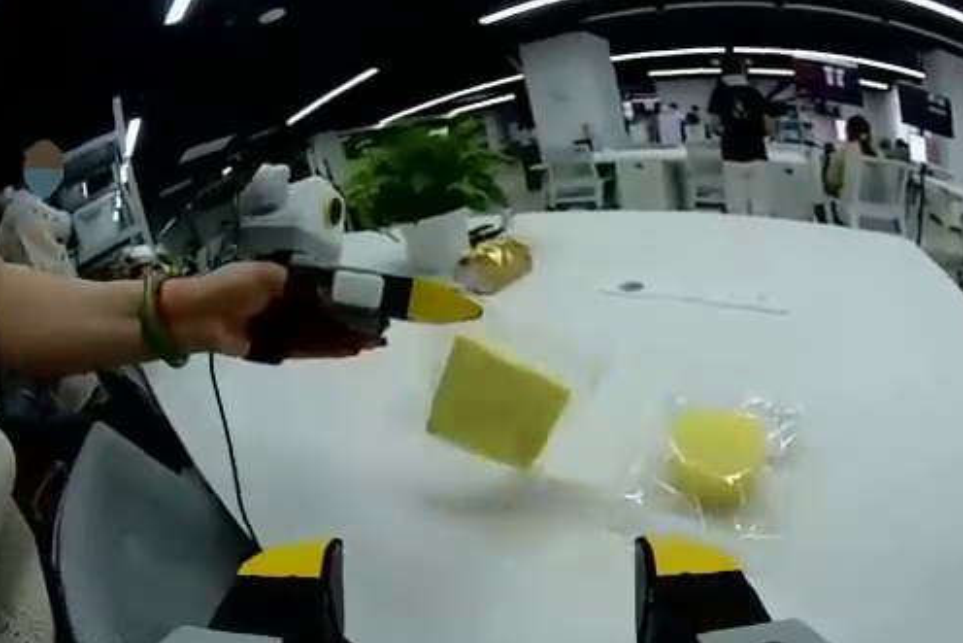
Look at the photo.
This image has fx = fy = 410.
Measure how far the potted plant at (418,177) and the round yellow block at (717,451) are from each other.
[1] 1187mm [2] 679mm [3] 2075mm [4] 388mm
2
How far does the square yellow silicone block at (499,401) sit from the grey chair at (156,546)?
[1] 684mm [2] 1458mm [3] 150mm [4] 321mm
4
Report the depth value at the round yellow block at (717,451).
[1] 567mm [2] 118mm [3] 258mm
3
